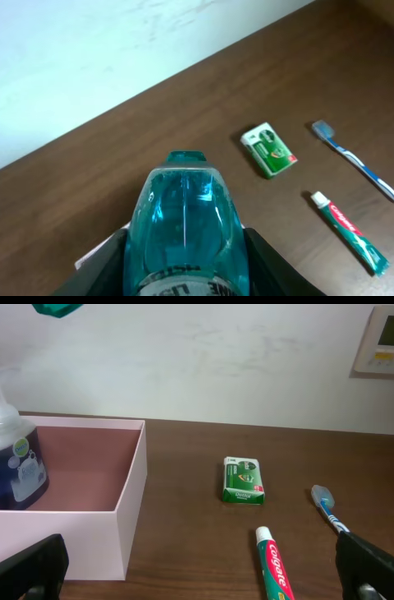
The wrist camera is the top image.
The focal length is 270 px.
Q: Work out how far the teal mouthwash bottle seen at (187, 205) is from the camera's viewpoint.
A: Around 7.8 centimetres.
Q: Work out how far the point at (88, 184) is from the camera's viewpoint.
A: Around 45.2 centimetres.
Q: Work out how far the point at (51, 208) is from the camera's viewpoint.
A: Around 43.2 centimetres.
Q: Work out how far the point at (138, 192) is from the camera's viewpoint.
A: Around 45.1 centimetres.
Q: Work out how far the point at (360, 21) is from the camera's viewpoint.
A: Around 65.0 centimetres.
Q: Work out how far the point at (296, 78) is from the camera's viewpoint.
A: Around 56.8 centimetres.
